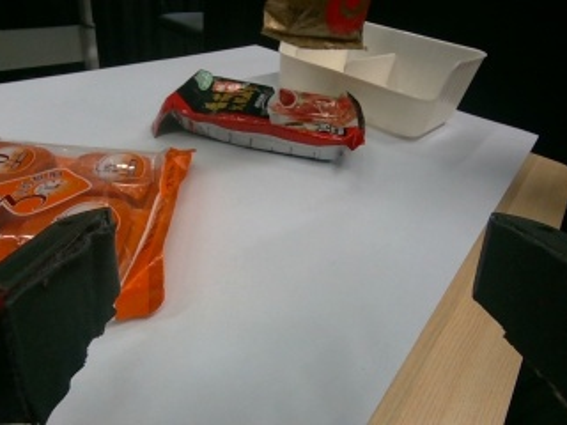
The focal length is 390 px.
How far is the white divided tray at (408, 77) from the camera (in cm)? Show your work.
Real size ≈ 23.1 cm
Edges: (280, 52), (460, 98)
Apparent size = √((460 − 280)² + (98 − 52)²) = 186 px
Depth = focal length × real size ÷ apparent size = 390 × 23.1 ÷ 186 = 48.4 cm
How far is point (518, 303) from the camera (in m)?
0.07
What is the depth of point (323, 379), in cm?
18.8
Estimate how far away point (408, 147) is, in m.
0.43
